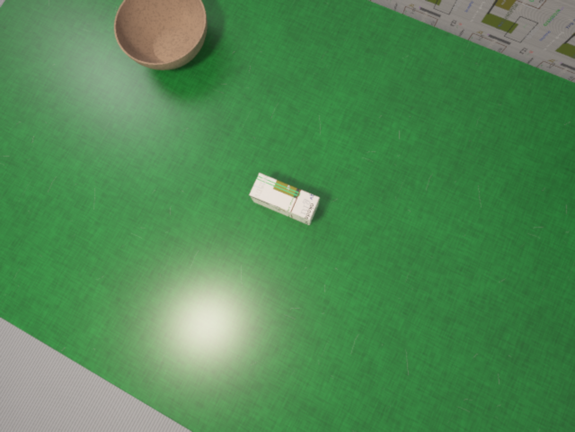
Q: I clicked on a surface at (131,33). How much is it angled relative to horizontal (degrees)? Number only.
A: 56
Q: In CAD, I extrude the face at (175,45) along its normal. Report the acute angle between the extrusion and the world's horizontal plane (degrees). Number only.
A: 90
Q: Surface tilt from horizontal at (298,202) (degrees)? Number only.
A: 0
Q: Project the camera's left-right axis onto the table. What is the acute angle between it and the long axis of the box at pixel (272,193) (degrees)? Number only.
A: 23
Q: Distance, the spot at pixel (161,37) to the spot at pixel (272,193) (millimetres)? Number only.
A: 324
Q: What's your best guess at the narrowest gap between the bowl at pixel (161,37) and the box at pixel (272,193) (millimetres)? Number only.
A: 199
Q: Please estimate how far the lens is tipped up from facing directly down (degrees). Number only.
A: 10
